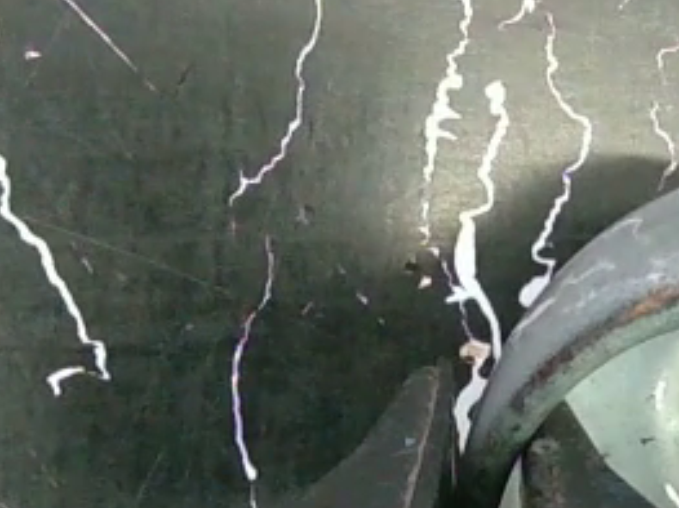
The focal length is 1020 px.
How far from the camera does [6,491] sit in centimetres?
18.8

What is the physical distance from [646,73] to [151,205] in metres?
0.094

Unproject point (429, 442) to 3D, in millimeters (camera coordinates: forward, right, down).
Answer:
(112, 10, 21)

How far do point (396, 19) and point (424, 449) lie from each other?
3.92 inches

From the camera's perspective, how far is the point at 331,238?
18.7 centimetres

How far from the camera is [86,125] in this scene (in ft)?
0.611

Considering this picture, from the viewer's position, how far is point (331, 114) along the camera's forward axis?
18.6 cm

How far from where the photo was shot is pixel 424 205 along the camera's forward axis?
0.187 m

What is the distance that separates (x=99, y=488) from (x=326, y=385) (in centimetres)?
4.4

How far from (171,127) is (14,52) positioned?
0.095 ft

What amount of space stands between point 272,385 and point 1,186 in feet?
0.191

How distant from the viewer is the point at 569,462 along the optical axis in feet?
0.335

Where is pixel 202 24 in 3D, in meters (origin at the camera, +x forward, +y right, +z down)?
(0.186, -0.024, -0.041)

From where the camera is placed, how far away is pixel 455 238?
18.7 cm

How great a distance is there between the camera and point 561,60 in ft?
0.611

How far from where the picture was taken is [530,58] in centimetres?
18.6

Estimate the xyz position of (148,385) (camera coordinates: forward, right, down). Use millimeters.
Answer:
(188, -33, 24)

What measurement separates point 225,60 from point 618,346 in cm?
10.6
